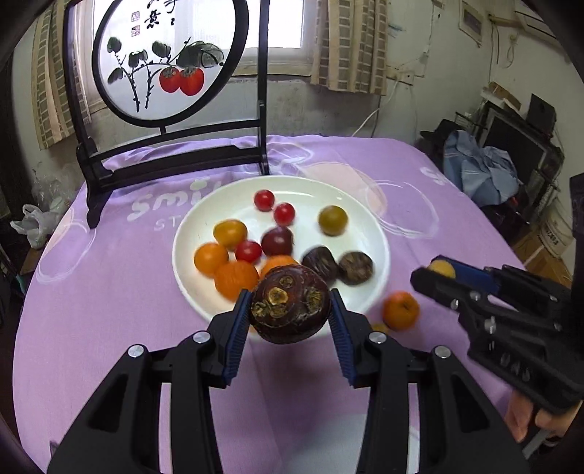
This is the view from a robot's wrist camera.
Is pixel (219, 400) at a shallower depth than pixel (418, 287)? Yes or no?
No.

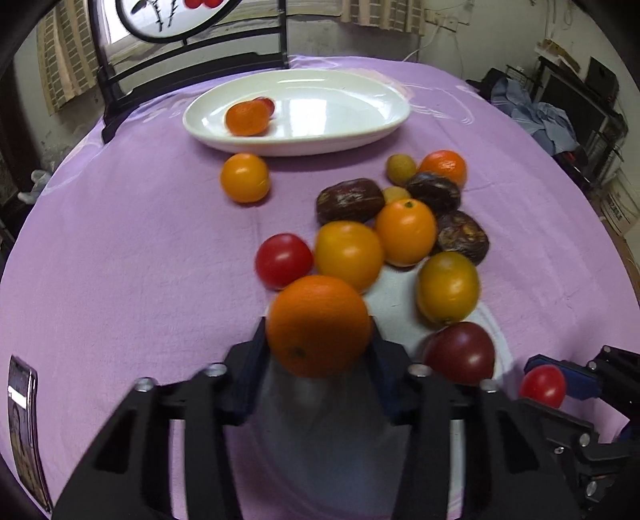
Is pixel (219, 390) at a shallower depth than pixel (517, 238)? Yes or no?
Yes.

